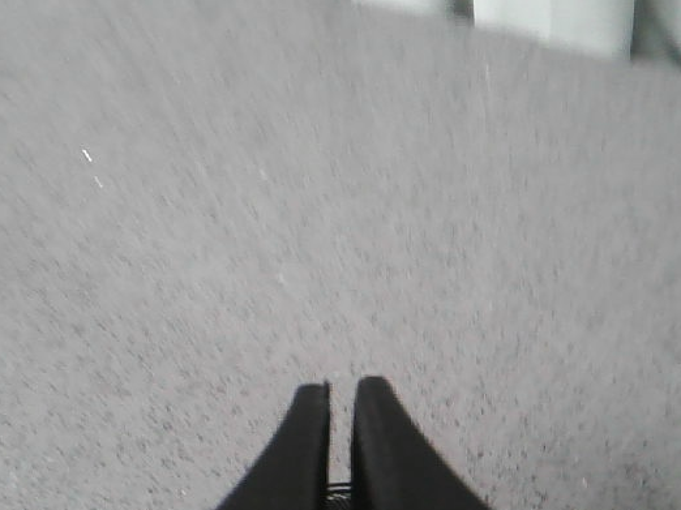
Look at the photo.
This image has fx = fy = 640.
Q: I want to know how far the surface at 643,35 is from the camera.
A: I'd say 52.3 centimetres.
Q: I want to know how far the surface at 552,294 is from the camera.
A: I'd say 41.6 centimetres.
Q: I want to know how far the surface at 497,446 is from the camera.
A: I'd say 37.5 centimetres.
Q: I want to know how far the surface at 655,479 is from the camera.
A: I'd say 35.2 centimetres.
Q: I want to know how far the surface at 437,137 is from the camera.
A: I'd say 49.8 centimetres.
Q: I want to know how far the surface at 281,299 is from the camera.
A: I'd say 45.0 centimetres.
